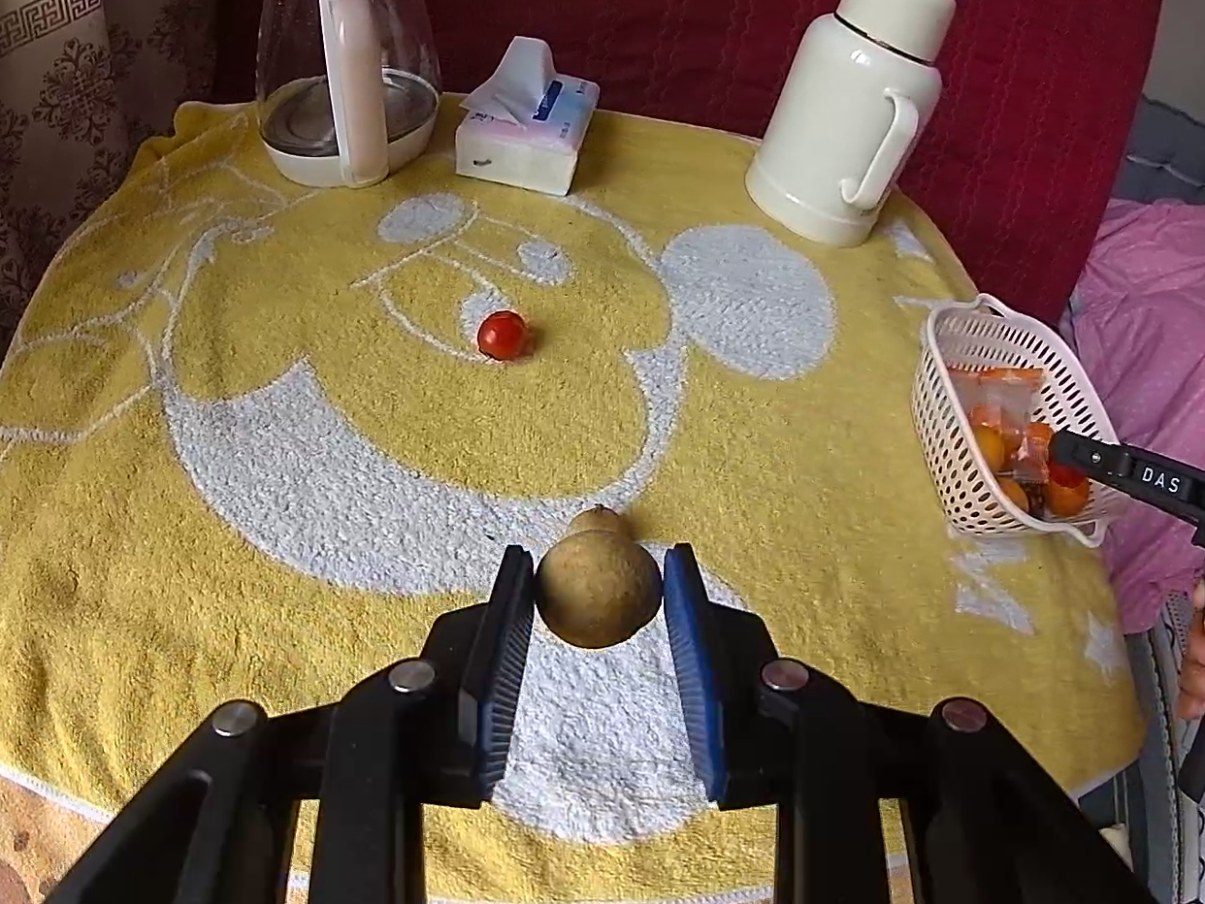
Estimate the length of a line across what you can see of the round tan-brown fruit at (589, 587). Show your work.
Actual size ≈ 2.4 cm
Edges: (544, 621), (643, 548)
Apparent size = √((643 − 544)² + (621 − 548)²) = 123 px
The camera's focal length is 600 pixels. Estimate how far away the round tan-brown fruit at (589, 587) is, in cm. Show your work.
Depth = focal length × actual size ÷ apparent size = 600 × 2.4 ÷ 123 = 11.7 cm
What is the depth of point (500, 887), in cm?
17.6
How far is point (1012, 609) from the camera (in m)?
0.291
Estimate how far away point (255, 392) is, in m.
0.293
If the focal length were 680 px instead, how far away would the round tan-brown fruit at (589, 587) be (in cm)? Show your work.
Depth = focal length × actual size ÷ apparent size = 680 × 2.4 ÷ 123 = 13.3 cm
